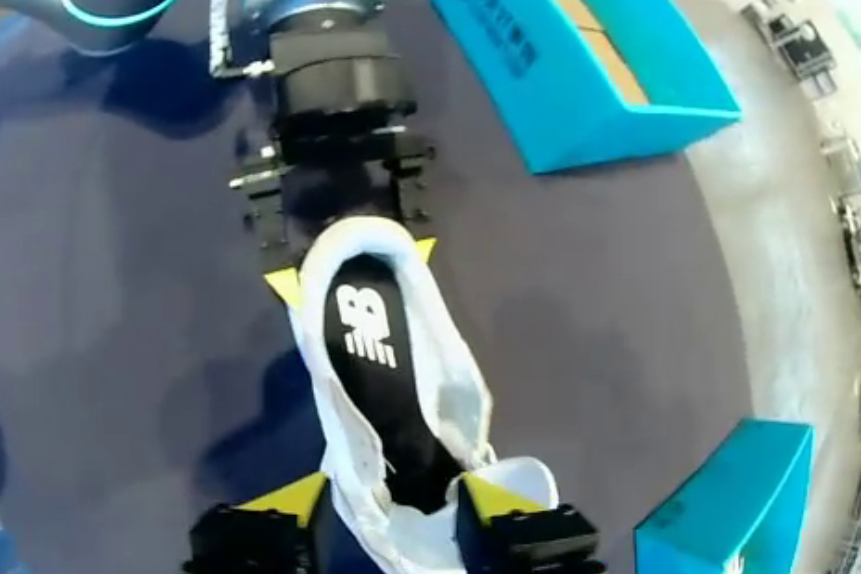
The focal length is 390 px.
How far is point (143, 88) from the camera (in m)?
0.264
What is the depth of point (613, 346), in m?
0.356
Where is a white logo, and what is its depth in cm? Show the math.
Location: (360, 307)
Edges: (358, 289), (371, 358)
Apparent size = sqrt((371 - 358)**2 + (358 - 289)**2) = 70 px
Physical size ~ 4.7 cm
Distance = focal length * physical size / apparent size = 390 * 4.7 / 70 = 26.2 cm
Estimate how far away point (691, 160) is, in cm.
42.5
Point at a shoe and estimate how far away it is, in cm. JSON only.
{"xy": [401, 396], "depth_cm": 26.2}
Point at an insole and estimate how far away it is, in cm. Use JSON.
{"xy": [368, 348], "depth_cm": 26.1}
